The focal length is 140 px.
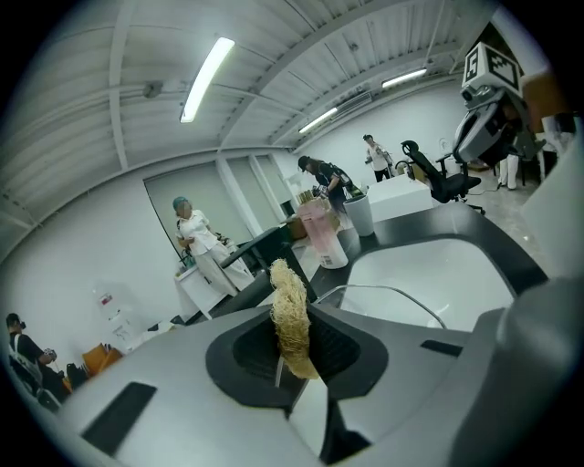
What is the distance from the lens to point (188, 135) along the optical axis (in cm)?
180.0

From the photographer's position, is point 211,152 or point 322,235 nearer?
point 322,235

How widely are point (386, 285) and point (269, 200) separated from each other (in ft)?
12.199

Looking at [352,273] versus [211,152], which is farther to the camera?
[211,152]

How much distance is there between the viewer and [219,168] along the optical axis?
270.9cm

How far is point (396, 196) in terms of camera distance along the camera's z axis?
1204 mm

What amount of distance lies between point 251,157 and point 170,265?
3.175 metres

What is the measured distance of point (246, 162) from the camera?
339.2 cm

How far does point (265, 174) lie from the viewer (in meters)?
3.699

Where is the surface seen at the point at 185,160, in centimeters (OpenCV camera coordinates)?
(-209.2, -144.7, 210.9)

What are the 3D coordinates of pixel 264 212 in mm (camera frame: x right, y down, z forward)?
(-728, -558, 3516)

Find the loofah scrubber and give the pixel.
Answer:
(290,315)

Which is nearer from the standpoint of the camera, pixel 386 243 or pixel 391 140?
pixel 386 243

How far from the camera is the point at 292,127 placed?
3.027 metres

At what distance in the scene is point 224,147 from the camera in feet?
8.399

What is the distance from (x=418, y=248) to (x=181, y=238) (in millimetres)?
2079

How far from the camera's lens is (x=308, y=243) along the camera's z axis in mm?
2758

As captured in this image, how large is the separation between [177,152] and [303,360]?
3.146 meters
